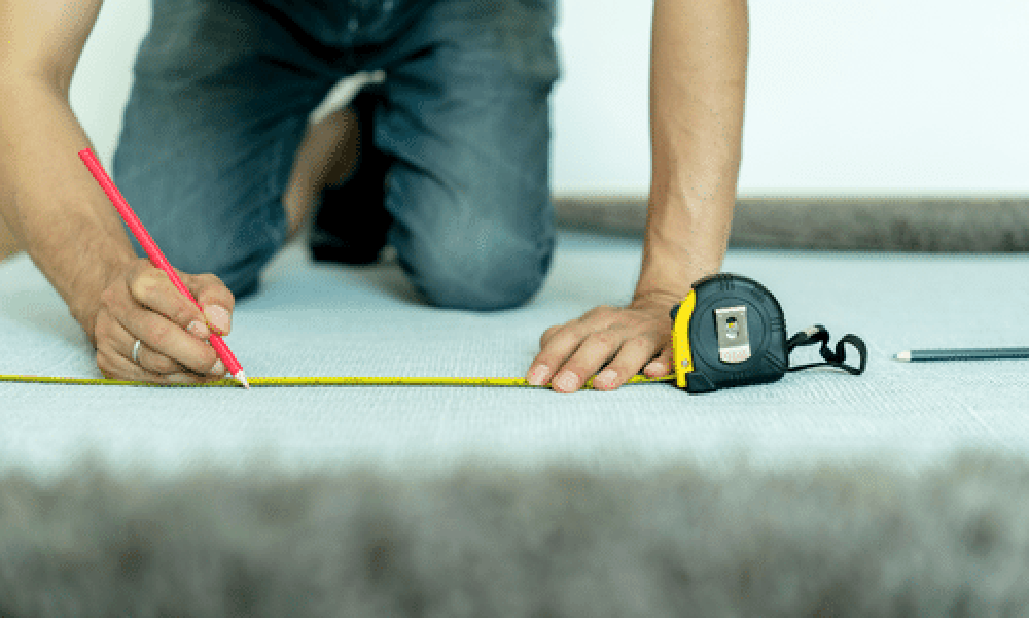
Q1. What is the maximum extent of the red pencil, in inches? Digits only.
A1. 6.7

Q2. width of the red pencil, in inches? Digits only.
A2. 0.3

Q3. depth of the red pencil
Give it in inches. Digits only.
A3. 22.4

